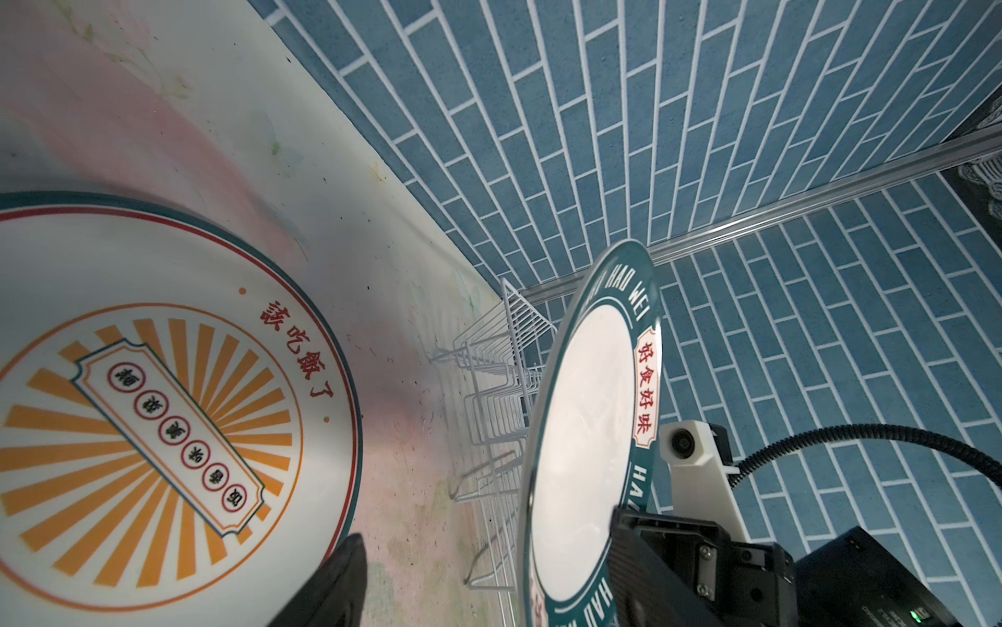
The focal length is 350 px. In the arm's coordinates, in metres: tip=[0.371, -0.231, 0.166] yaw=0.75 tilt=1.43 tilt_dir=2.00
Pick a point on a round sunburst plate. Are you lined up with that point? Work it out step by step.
Round sunburst plate: at (182, 429)
Spot straight below the gripper: (123, 599)
Offset right in the image ≈ -0.015 m, ignoring height (the point only appears right of the landing spot because of the viewpoint)
Offset up in the image ≈ 0.062 m
Image right, in the arm's axes = (cos(yaw), sin(yaw)) = (cos(0.75), sin(0.75)) = (0.732, 0.682)
Image up, in the arm's axes = (-sin(yaw), cos(yaw)) = (-0.682, 0.732)
Move = offset right × image right + offset up × image up = -0.015 × (0.732, 0.682) + 0.062 × (-0.682, 0.732) = (-0.053, 0.035) m
Target = tip + move = (0.371, -0.231) + (-0.053, 0.035) = (0.318, -0.196) m
Length of the move = √((-0.053)² + 0.035²) = 0.064 m
Lined up (within 0.02 m)? 0.064 ≥ 0.02, so no
